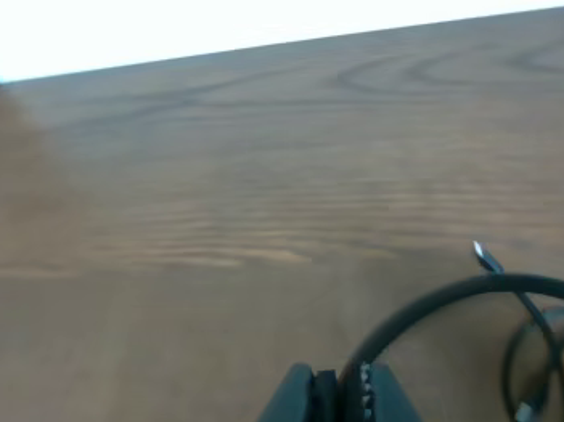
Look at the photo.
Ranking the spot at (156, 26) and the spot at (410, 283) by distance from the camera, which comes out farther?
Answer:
the spot at (156, 26)
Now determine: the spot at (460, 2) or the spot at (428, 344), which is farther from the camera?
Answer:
the spot at (460, 2)
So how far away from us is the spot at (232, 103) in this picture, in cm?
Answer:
62.1 cm
